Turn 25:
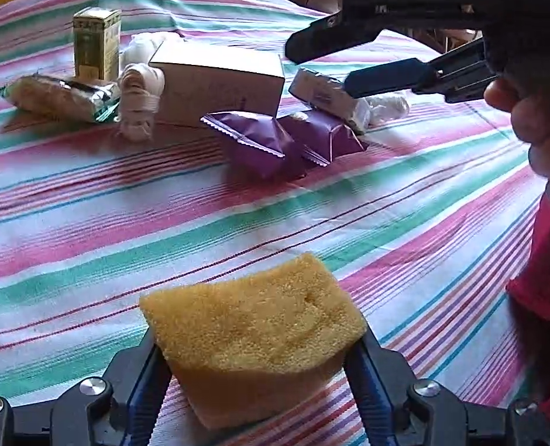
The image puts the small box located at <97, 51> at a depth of 23.7 centimeters.
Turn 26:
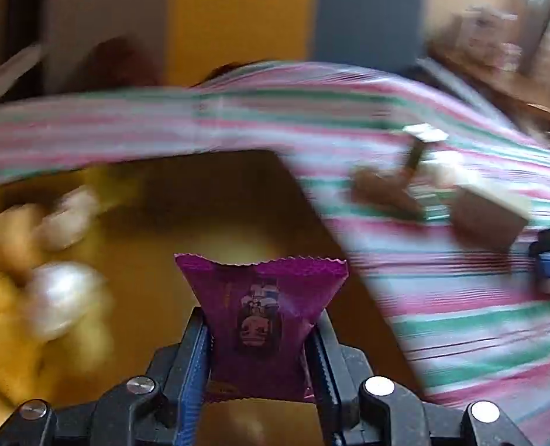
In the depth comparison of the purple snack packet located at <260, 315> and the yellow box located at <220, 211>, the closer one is the purple snack packet.
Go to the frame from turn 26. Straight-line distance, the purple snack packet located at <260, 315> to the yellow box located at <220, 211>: 22.4 centimeters.
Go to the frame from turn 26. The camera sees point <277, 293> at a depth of 9.7 centimeters.
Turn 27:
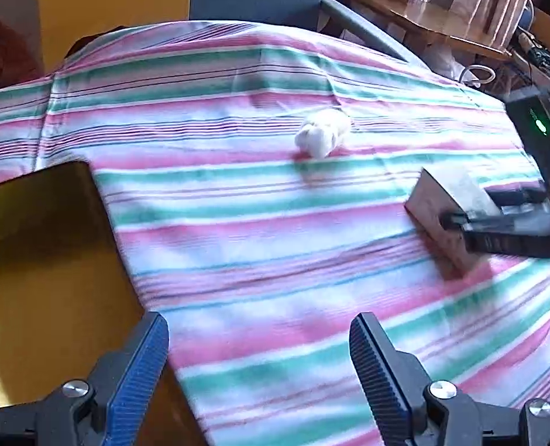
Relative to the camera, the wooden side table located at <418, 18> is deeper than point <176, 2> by 15.3 centimeters.
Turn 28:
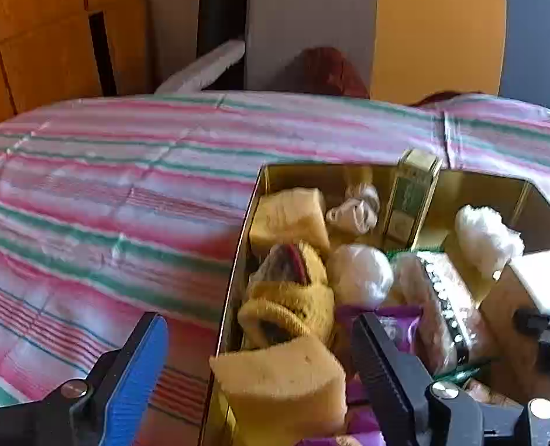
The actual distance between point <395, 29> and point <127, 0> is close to 90.9 centimeters.
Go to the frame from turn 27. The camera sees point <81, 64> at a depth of 37.8 centimeters.
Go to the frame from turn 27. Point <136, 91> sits 36.8 centimeters from the camera.
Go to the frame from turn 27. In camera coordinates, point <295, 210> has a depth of 30.3 centimeters.
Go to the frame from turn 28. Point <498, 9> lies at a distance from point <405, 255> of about 92.7 centimeters.
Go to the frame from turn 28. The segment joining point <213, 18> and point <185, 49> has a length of 31.4 centimeters.
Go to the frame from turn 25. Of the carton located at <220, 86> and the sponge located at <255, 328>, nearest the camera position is the sponge.
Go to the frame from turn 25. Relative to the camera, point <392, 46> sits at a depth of 55.3 centimeters.
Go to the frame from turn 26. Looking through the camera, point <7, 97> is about 65.3 centimeters away.
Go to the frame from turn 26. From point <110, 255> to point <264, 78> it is 36.9 centimeters.
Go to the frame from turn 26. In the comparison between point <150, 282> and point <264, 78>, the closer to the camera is point <150, 282>.
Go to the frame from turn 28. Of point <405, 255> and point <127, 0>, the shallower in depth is point <405, 255>.
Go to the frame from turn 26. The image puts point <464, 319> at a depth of 26.4 centimeters.
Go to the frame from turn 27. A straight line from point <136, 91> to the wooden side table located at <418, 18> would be 90.8 centimeters long.
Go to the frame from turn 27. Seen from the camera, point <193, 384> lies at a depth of 18.8 centimeters.
